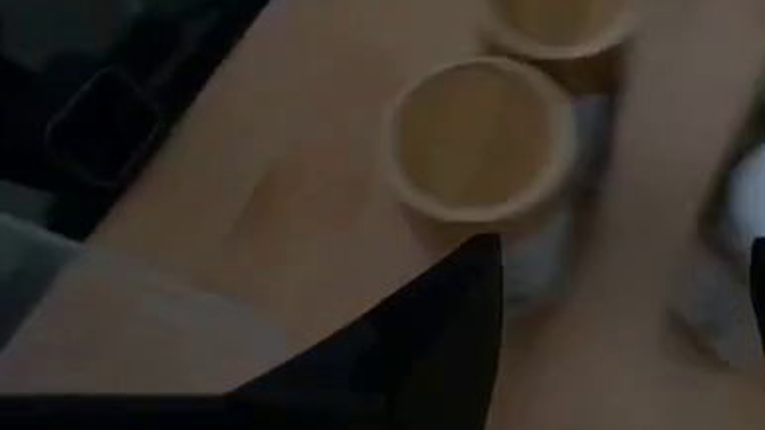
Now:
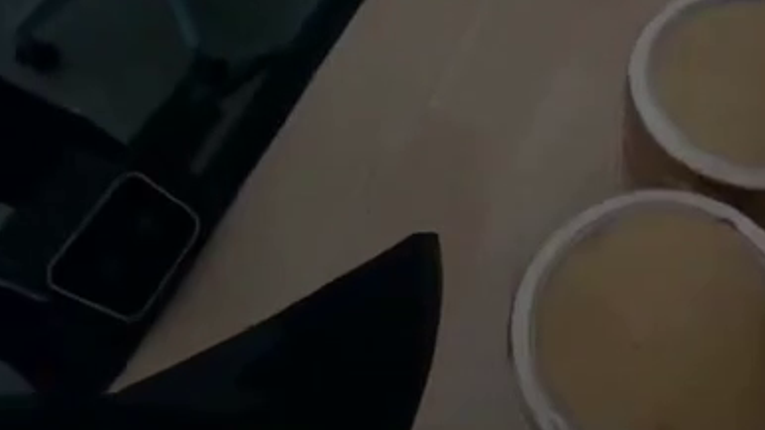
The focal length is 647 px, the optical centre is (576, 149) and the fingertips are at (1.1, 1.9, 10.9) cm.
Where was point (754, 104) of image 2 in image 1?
[556, 8]
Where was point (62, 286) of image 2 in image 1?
[54, 149]
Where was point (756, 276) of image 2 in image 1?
[534, 103]
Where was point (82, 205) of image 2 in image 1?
[73, 87]
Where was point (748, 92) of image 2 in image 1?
[554, 1]
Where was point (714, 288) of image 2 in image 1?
[508, 110]
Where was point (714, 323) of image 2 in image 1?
[505, 129]
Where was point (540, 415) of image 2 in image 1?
[398, 184]
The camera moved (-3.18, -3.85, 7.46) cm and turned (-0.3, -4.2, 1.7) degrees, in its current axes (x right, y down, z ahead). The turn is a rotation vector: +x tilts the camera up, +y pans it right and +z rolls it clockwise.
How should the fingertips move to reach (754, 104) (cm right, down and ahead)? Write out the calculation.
Match in image 1: (556, 8)
Lens distortion: small
Corrected for the turn = (556, 8) rotated by (0.3, 4.2, -1.7) degrees = (599, 4)
Disparity in x = 599 - 754 = -155 px
Pixels from centre = 599 - 576 = 23 px
Depth = (focal length * move right - pixels from centre * move ahead) / disparity = (647 * (-3.18) - 23 * 7.46) / (-155) = (-2057.46 - 171.58) / (-155) = -2229.04 / (-155) = 14.4 cm
Right of the camera = (x - centre x) * depth / focal length = (754 - 576) * 14.4 / 647 = 4.0 cm
Down from the camera = (y - centre y) * depth / focal length = (104 - 149) * 14.4 / 647 = -1.0 cm
From the fingertips = (right, down, depth) - fingertips = (4.0, -1.0, 14.4) - (1.1, 1.9, 10.9) = (2.9, -2.9, 3.5) cm
If I closed now, would that point be between the fingertips? no
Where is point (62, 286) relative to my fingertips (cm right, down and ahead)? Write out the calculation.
Match in image 1: (54, 149)
Lens distortion: small
Corrected for the turn = (54, 149) rotated by (0.3, 4.2, -1.7) degrees = (128, 160)
Disparity in y = 160 - 286 = -126 px
Pixels from centre = 160 - 149 = 11 px
Depth = (focal length * move down - pixels from centre * move ahead) / disparity = (647 * (-3.85) - 11 * 7.46) / (-126) = (-2490.95 - 82.06) / (-126) = -2573.01 / (-126) = 20.4 cm
Right of the camera ≈ -16.4 cm
Down from the camera ≈ 4.4 cm
From the fingertips = (right, down, depth) - fingertips = (-16.4, 4.4, 20.4) - (1.1, 1.9, 10.9) = (-17.5, 2.5, 9.5) cm
If I closed now, would that point be between the fingertips? no
